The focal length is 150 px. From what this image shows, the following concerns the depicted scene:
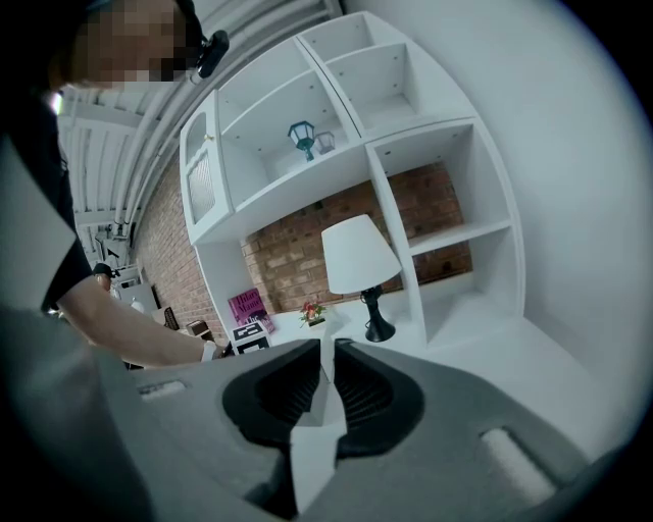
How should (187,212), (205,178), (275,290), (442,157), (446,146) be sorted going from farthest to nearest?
(275,290) > (187,212) > (205,178) > (442,157) > (446,146)

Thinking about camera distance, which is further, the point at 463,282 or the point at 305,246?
the point at 305,246

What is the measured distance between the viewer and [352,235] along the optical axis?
36.5 centimetres

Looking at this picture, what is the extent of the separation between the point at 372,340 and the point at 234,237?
0.72 m

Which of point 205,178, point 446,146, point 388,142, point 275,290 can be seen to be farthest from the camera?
point 275,290

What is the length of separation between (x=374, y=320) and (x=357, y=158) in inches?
18.26

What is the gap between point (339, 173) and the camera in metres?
0.41

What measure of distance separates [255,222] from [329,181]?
1.129 ft

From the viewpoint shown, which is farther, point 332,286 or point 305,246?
point 305,246

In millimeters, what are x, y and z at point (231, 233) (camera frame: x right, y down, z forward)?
(-417, -118, 603)

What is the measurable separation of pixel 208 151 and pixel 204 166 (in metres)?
0.06

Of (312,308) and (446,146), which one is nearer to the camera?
(446,146)

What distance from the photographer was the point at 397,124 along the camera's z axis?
9.90 inches

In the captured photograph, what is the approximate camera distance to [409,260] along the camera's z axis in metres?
0.30

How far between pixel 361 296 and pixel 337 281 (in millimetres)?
116

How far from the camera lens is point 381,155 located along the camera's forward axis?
31.9 centimetres

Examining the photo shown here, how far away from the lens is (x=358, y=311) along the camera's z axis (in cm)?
58.8

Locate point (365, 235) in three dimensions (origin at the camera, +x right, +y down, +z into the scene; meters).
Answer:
(0.094, -0.063, 0.365)

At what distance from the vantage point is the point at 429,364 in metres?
0.06

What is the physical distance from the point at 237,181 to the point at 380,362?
1.990 ft

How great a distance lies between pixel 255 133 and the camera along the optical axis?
1.513 ft

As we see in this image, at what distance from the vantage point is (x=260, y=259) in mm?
811

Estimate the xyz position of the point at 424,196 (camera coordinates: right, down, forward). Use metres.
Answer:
(0.390, -0.258, 0.527)
